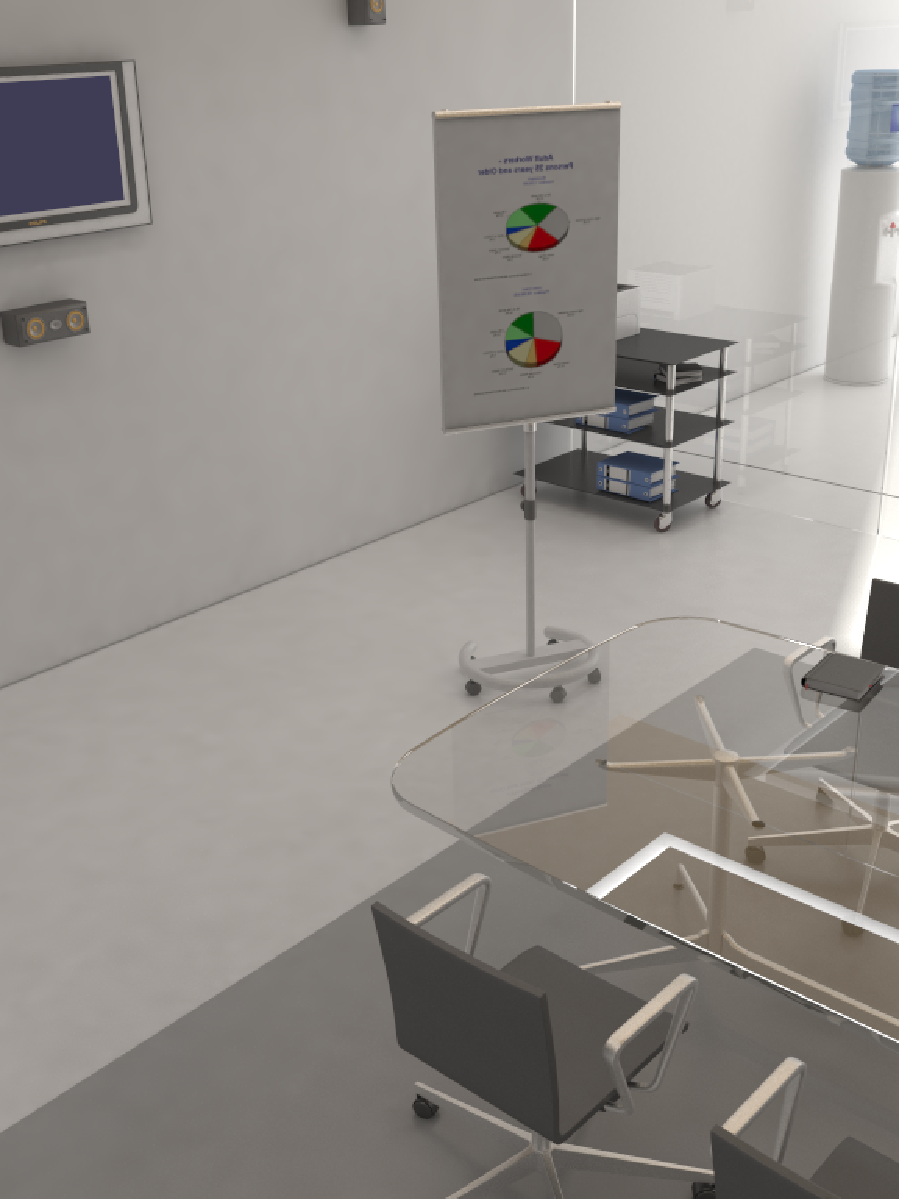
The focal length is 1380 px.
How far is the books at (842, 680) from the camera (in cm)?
366.7
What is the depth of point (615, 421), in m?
6.907
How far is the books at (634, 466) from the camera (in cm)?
694.3
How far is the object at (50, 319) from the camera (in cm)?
509.3
